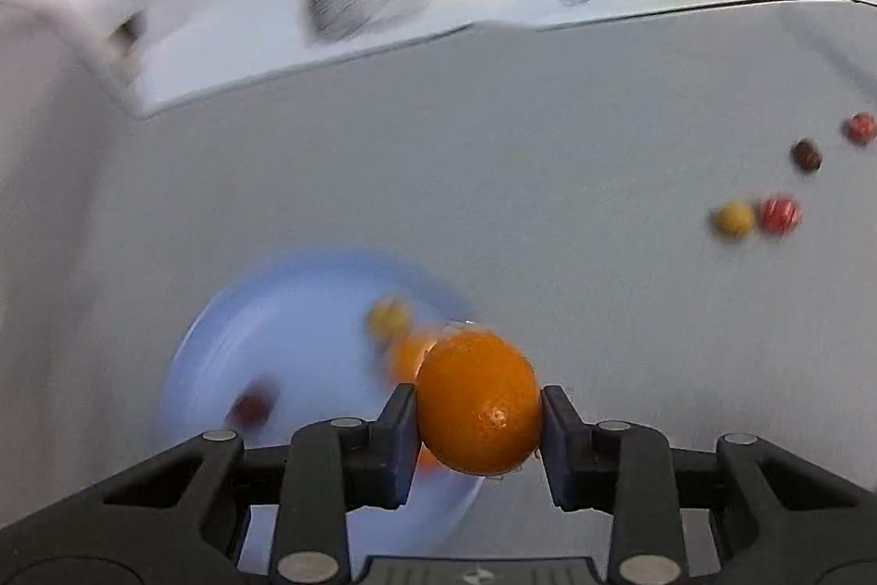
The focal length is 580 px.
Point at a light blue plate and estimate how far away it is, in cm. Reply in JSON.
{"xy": [289, 327], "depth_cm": 35.2}
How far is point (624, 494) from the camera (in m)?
0.079
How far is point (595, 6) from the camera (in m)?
0.552
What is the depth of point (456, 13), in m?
0.530
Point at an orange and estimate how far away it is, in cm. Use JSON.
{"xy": [480, 408], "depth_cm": 13.0}
